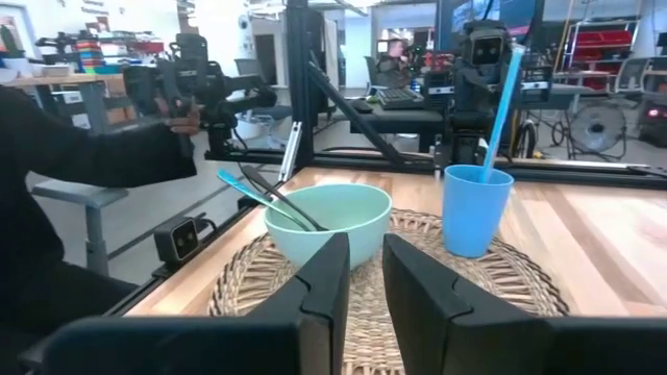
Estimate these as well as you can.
<question>Which is closest to the camera between the bowl at (x=328, y=221) and the spot at (x=643, y=45)?</question>
<answer>The bowl at (x=328, y=221)</answer>
<question>quick q: the spot at (x=488, y=41) under 0.4 m from the cam? Answer yes or no.</question>
<answer>No</answer>
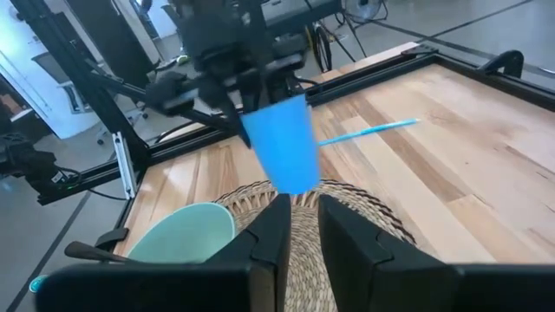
<question>Which is closest to the camera between the thin blue utensil at (x=368, y=131) and the spot at (x=521, y=260)?</question>
<answer>The spot at (x=521, y=260)</answer>
<question>quick q: the spot at (x=158, y=96) under 0.4 m from the cam? Answer yes or no.</question>
<answer>Yes</answer>
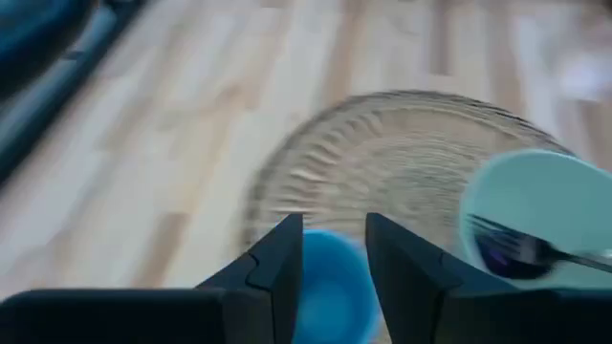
<question>Which is closest to the camera between the spot at (x=170, y=78) and the spot at (x=186, y=155)?</question>
<answer>The spot at (x=186, y=155)</answer>
<question>quick q: the spot at (x=88, y=37) under 0.3 m from the cam? Answer yes or no.</question>
<answer>No</answer>
